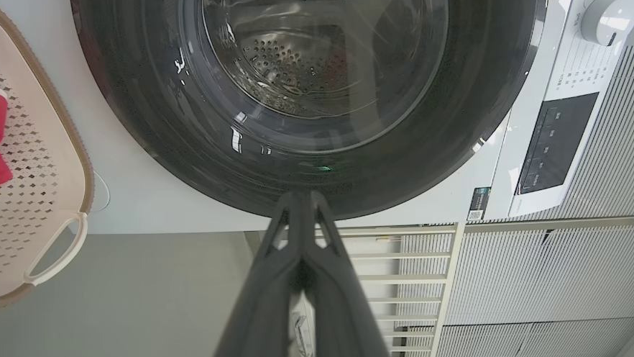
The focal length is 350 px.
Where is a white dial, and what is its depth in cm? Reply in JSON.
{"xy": [610, 17], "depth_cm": 35.4}
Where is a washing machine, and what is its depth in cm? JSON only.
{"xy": [348, 42], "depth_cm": 43.9}
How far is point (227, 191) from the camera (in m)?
0.486
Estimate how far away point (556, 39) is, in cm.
39.5
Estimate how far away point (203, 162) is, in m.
0.466
